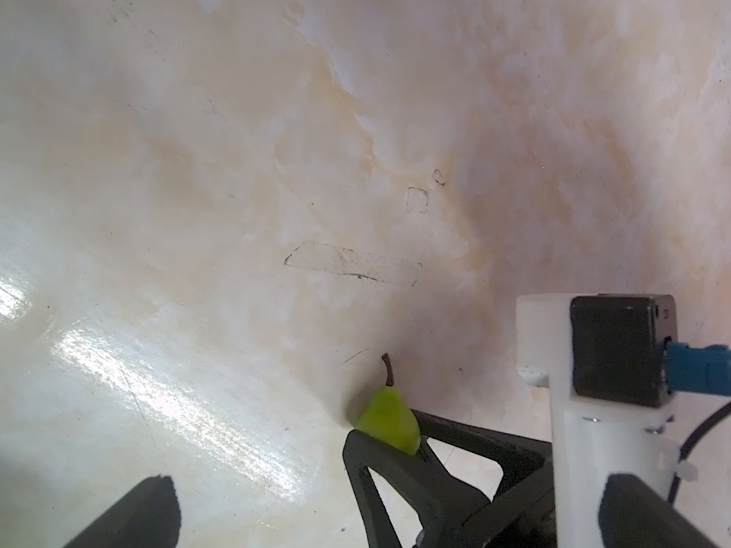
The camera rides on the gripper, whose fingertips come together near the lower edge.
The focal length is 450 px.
Along the tool's pointing axis, how far past the tip is the green fruit at (x=389, y=423)? No need to be exact. Answer in a sentence. Only counting the approach direction, the green fruit at (x=389, y=423) is forward of the fingertip plane by 4 inches.
